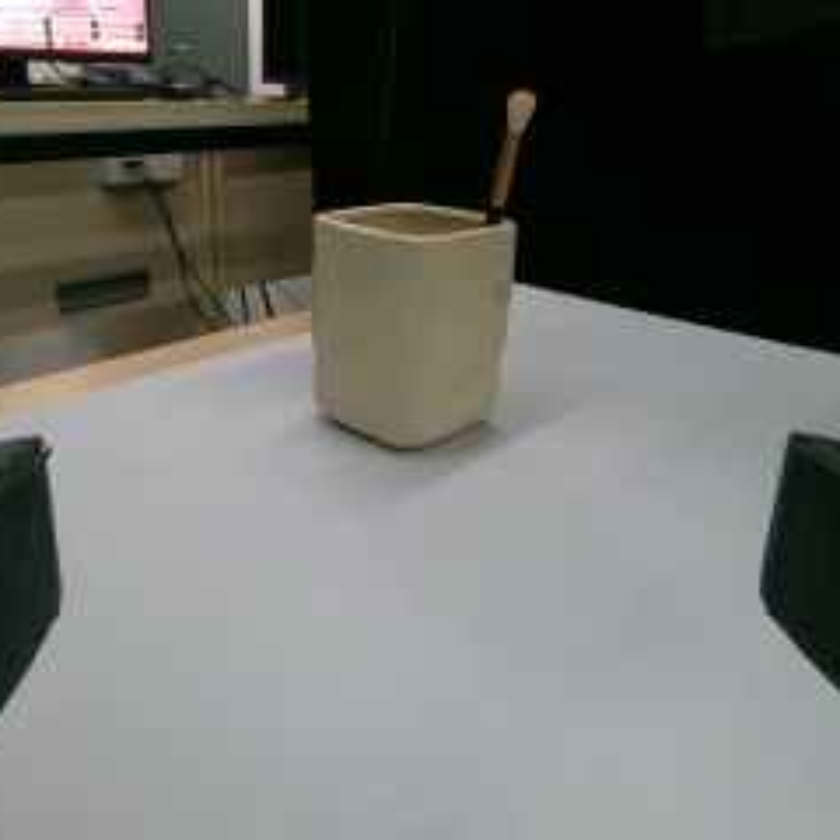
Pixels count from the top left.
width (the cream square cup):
0.10 meters
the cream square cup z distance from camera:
0.35 meters
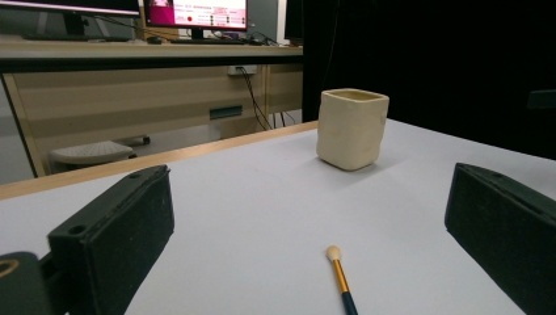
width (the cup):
0.10 meters
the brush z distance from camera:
0.23 meters
